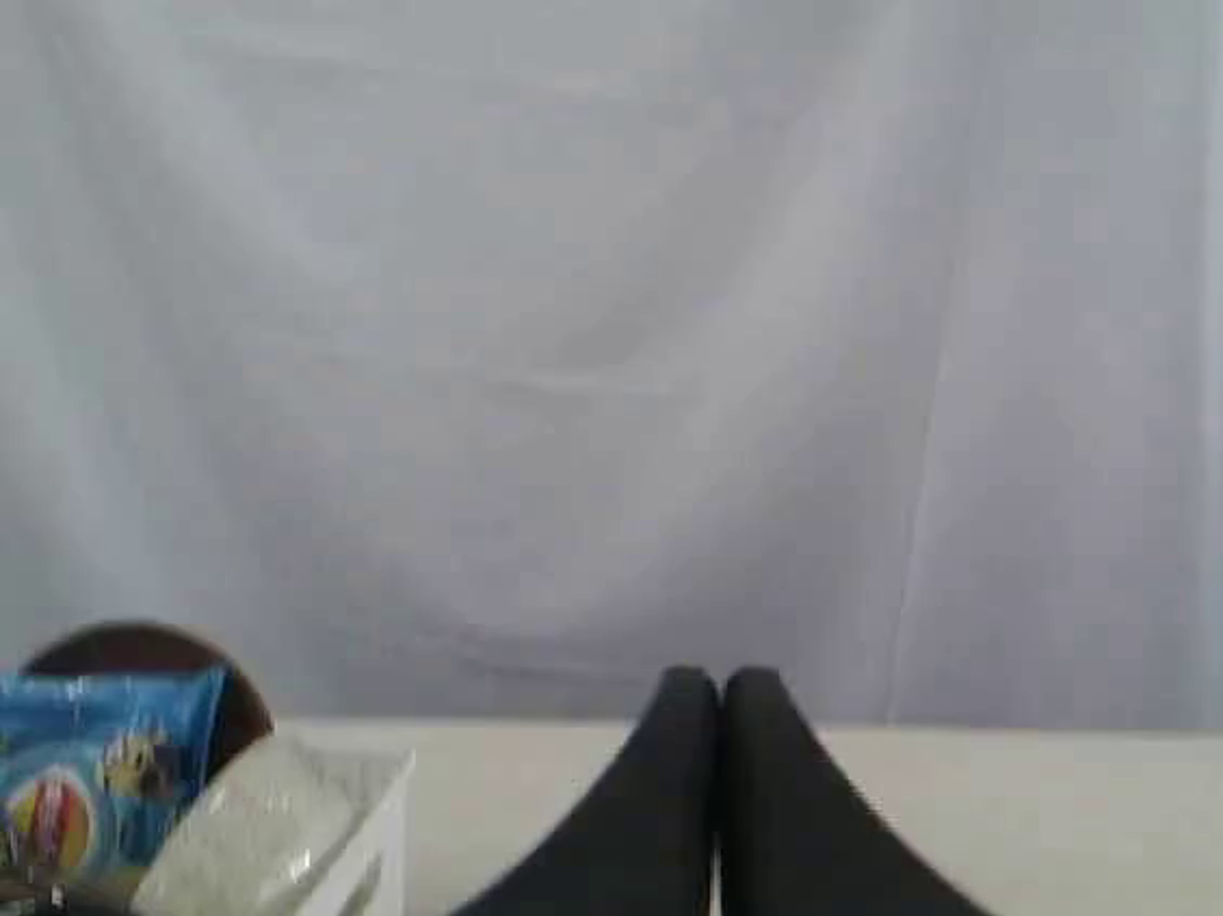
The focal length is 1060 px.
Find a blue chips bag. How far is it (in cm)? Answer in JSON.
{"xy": [102, 752], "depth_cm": 46.3}
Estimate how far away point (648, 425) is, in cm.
74.4
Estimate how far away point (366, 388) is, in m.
0.742
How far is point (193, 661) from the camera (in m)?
0.484
